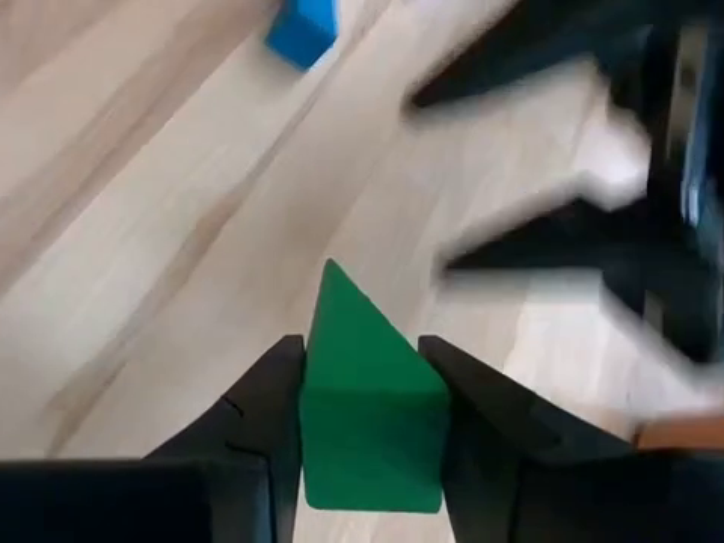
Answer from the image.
Question: which one is more distant the blue block located at 300,38 or the green wedge-shaped block located at 374,400
Answer: The blue block.

Question: will need to grip the green wedge-shaped block located at 374,400, how wide is it
Answer: 2.4 cm.

Question: So how long's the green wedge-shaped block located at 374,400?
Answer: 3.9 cm.

Question: what's the real distance the green wedge-shaped block located at 374,400 to the blue block located at 300,38
Answer: 21.2 cm.

